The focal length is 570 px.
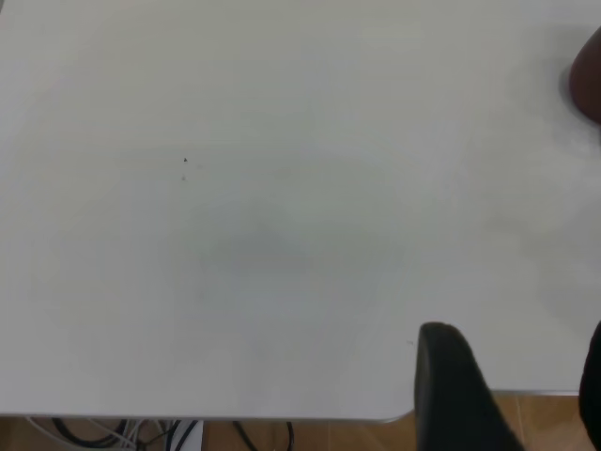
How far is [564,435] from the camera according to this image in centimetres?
130.9

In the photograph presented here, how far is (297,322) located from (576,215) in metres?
0.276

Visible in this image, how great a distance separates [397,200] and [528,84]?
19.7cm

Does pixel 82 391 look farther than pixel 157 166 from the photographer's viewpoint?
No

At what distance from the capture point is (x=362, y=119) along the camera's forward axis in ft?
1.884

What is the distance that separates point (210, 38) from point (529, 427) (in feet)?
3.721

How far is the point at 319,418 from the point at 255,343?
79mm

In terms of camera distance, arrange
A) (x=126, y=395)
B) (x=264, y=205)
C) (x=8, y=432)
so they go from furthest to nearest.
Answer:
(x=8, y=432) > (x=264, y=205) > (x=126, y=395)

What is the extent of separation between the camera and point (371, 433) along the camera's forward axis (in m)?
1.350

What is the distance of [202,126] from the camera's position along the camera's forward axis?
56.6 cm

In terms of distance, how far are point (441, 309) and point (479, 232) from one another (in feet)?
0.275

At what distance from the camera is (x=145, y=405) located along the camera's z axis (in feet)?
1.500

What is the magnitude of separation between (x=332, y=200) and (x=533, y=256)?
0.186 metres

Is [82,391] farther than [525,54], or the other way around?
[525,54]

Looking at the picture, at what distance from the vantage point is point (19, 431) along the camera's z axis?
142.3cm

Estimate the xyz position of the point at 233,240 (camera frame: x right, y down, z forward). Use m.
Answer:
(-0.066, 0.007, 0.517)

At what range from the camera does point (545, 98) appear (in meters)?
0.590

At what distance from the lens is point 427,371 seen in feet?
0.335

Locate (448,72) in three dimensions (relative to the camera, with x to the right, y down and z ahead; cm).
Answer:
(14.7, -16.6, 60.0)

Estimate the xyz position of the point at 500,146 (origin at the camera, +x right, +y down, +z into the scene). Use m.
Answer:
(0.188, -0.084, 0.565)

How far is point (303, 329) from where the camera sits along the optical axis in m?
0.485

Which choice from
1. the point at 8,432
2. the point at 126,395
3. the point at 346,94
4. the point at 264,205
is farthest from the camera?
the point at 8,432

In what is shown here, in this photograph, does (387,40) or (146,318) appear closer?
(146,318)
